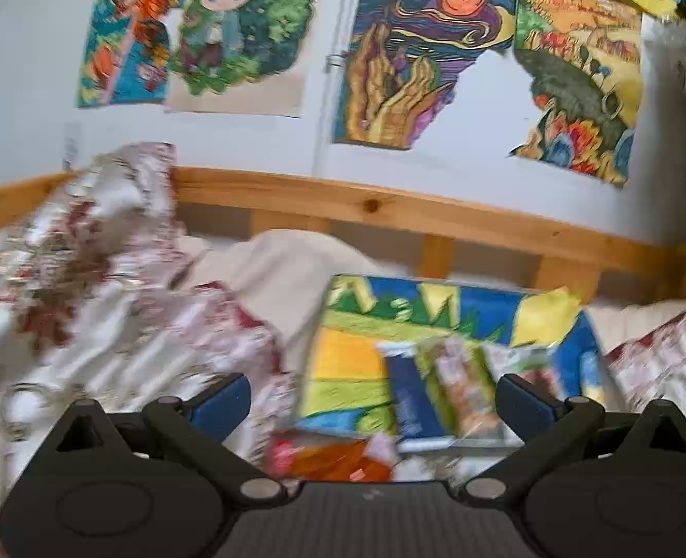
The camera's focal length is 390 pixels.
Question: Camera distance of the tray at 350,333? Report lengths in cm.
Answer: 46 cm

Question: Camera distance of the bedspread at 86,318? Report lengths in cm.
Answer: 33 cm

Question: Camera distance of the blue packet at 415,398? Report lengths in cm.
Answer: 35 cm

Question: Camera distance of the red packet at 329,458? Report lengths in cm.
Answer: 28 cm

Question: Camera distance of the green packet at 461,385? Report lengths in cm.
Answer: 36 cm

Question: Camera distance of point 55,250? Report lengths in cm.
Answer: 27 cm

